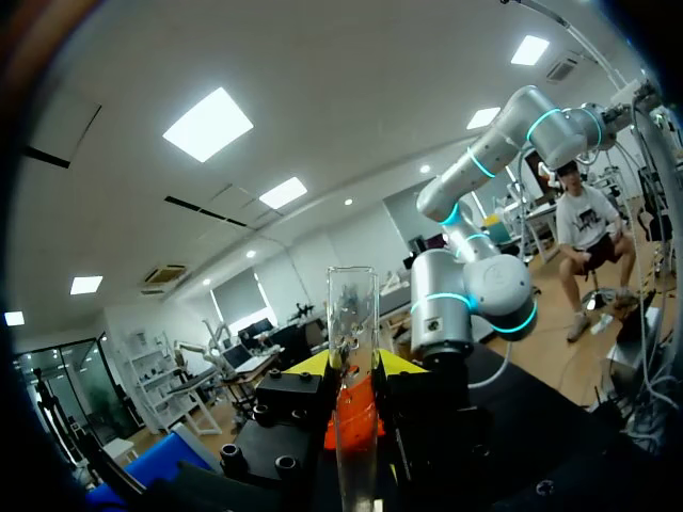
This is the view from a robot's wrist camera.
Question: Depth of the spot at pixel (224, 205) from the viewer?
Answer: I'd estimate 2490 mm.

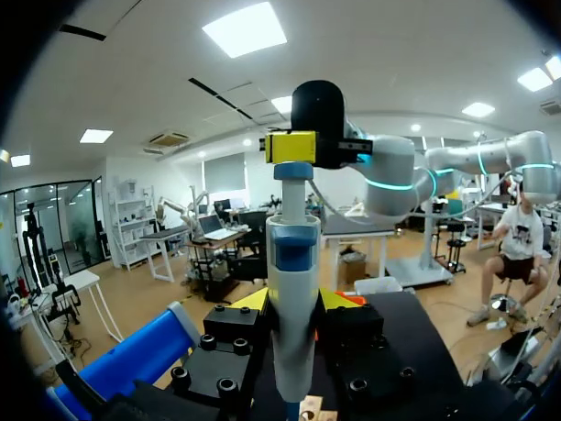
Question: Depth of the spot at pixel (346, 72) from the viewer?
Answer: I'd estimate 1875 mm.

